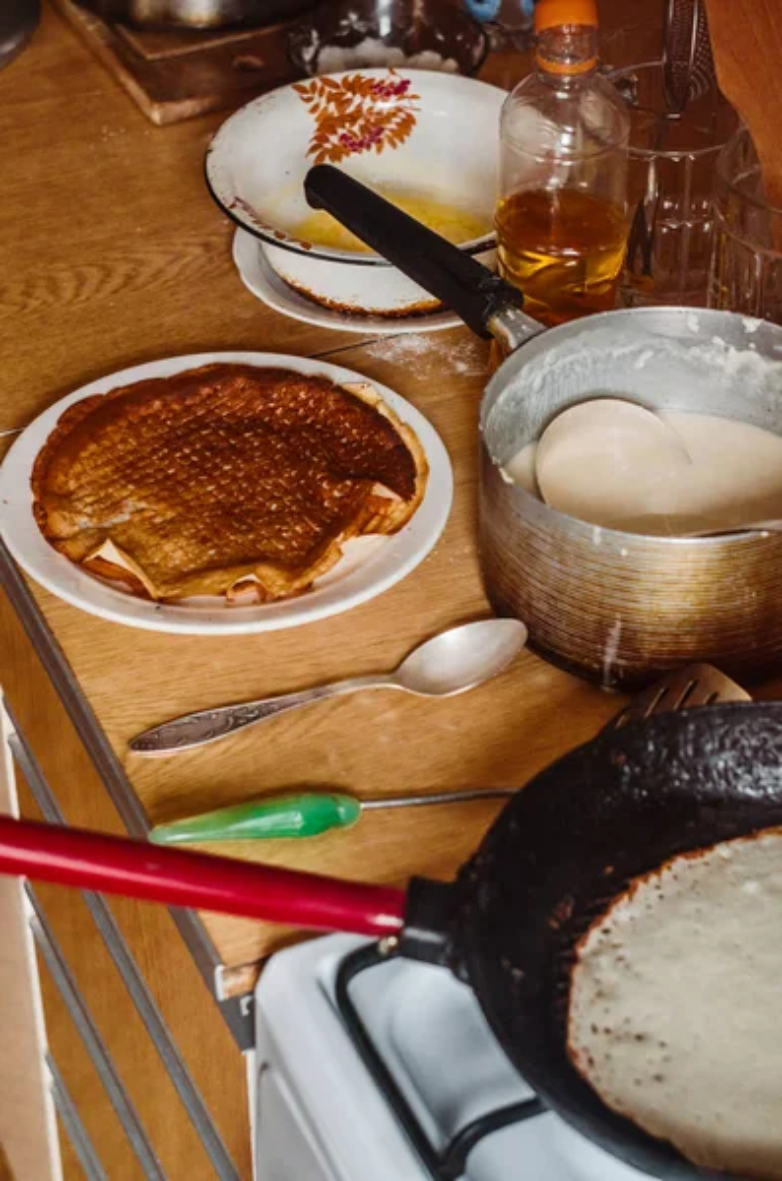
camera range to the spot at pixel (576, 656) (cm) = 117.1
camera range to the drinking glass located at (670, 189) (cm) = 137.2
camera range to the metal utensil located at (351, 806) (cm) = 111.9
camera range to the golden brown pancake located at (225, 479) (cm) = 129.4
